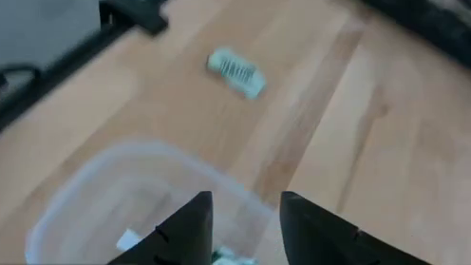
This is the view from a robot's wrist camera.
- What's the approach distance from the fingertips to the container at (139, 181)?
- approx. 3.5 inches
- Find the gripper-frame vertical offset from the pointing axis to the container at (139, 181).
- down: 1.4 inches
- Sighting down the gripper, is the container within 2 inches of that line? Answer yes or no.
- no
